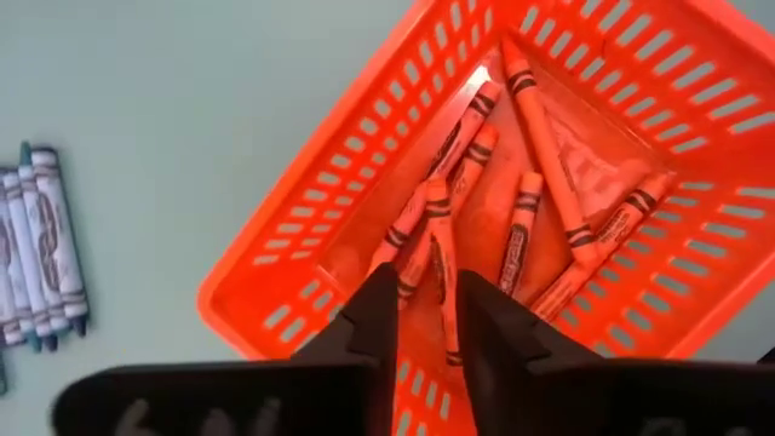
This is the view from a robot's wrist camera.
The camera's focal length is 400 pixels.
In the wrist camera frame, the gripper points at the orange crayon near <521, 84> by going up.
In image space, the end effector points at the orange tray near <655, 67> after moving up.
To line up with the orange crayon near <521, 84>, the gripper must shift right.
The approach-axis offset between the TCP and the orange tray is 3 centimeters.
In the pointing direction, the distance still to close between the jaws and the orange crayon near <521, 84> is 6 centimeters.
